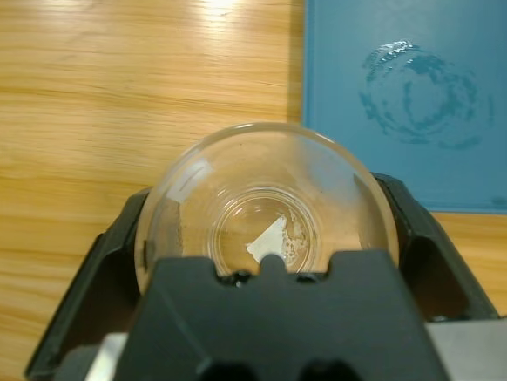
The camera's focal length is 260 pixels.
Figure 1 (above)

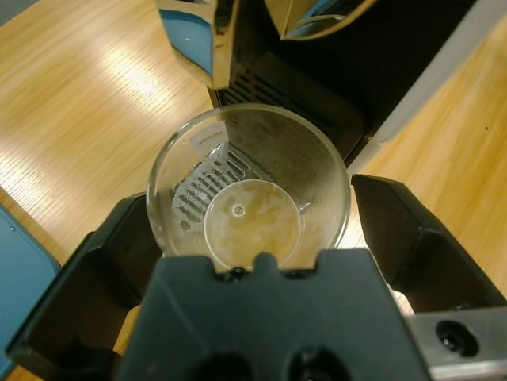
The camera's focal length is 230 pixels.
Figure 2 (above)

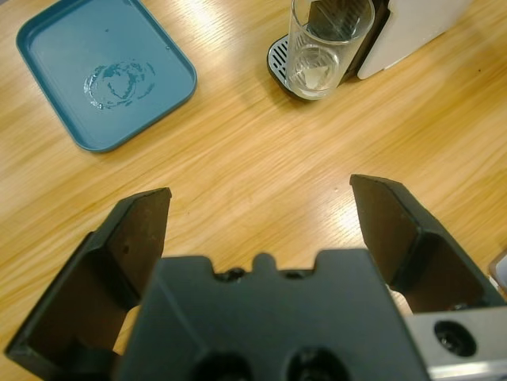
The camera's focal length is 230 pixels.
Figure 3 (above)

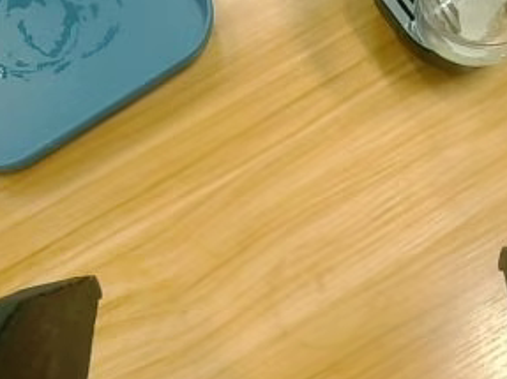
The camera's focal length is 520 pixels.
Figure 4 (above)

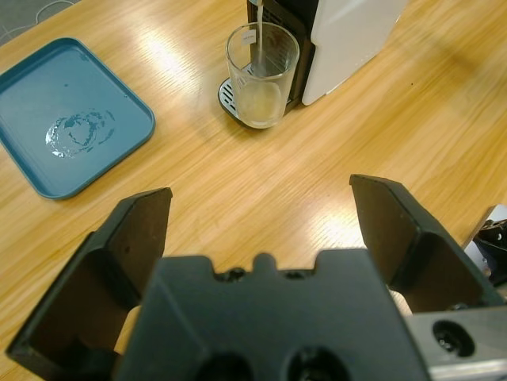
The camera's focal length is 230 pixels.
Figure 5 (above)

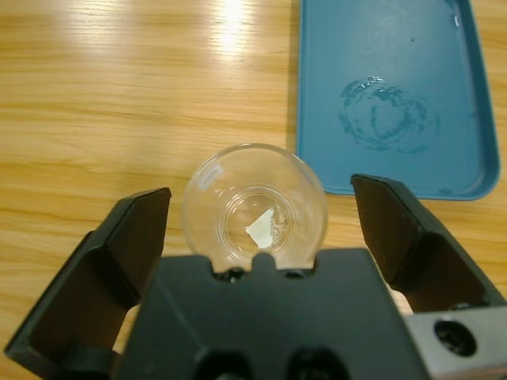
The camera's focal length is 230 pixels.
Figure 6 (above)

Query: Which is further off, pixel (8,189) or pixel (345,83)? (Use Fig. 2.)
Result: Pixel (8,189)
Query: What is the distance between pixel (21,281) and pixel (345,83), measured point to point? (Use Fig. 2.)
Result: About 9.7 inches
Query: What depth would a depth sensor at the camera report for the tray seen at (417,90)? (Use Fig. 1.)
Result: About 6.5 inches
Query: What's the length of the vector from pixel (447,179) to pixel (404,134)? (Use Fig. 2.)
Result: About 2.2 inches
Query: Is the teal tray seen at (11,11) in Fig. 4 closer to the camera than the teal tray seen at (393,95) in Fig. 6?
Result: No
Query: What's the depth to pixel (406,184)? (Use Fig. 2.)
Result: About 8.0 inches
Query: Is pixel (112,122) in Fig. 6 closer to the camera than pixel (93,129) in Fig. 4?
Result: Yes
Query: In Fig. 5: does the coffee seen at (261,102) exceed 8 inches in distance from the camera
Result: Yes
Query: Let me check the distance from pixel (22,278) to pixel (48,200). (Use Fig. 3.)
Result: About 3.7 inches
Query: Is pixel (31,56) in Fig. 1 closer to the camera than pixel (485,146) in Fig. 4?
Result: Yes
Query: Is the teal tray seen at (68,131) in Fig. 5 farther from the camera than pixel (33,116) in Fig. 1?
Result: Yes
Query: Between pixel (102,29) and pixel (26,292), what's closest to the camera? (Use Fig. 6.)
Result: Pixel (26,292)
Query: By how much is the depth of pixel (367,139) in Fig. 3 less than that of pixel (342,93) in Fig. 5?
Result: 2.2 inches
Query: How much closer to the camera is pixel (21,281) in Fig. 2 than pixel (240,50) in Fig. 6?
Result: 2.1 inches
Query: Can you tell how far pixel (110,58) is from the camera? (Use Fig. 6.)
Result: About 8.9 inches
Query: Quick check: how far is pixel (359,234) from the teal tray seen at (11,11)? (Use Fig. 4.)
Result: About 9.7 inches
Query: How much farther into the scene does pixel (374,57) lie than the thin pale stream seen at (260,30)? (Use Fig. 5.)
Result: About 5.2 inches
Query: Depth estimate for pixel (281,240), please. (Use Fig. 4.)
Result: About 11.3 inches
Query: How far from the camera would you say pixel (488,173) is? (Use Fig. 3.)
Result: About 11.5 inches
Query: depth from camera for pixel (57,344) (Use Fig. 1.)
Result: About 2.3 inches
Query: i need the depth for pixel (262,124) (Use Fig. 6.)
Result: About 8.4 inches
